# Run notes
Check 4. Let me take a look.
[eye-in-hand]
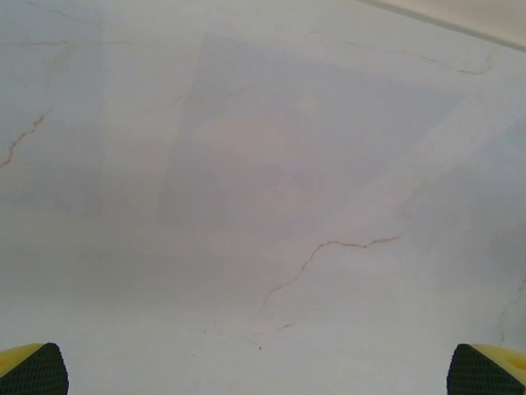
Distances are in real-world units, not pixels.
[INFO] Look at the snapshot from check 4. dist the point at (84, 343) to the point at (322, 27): 35cm.
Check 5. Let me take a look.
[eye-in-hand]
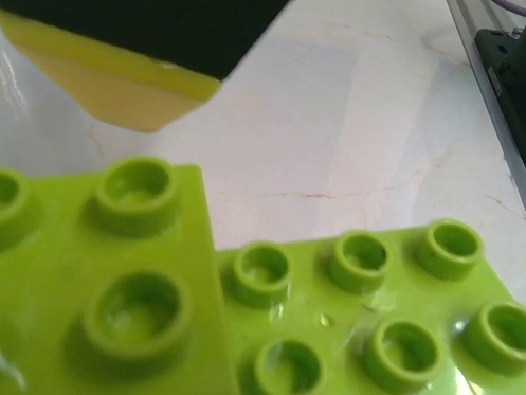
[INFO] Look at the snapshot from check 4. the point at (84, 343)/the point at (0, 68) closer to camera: The point at (84, 343).
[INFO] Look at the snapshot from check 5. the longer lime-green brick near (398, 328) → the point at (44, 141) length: 25cm.
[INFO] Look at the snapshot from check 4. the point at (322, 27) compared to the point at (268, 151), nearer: The point at (268, 151).
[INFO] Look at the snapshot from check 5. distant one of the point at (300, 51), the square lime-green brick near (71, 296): The point at (300, 51).
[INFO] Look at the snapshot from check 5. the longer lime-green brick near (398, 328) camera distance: 7cm.
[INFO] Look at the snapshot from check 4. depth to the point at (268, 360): 25cm.
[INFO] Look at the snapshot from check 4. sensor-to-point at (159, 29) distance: 34cm.
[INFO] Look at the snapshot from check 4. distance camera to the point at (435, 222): 35cm.
